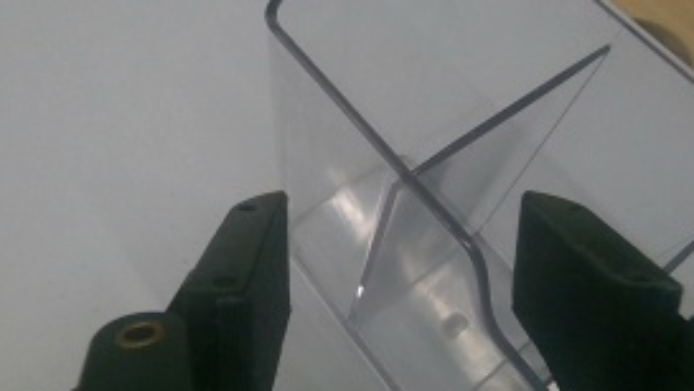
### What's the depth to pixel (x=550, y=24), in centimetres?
approx. 25.9 centimetres

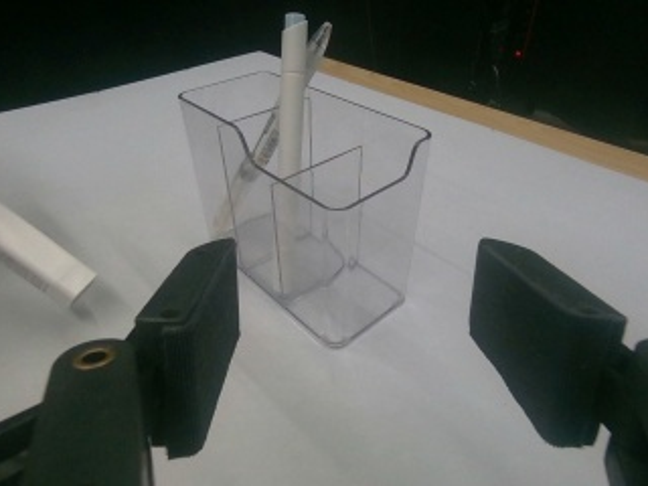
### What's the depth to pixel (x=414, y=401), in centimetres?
approx. 20.4 centimetres

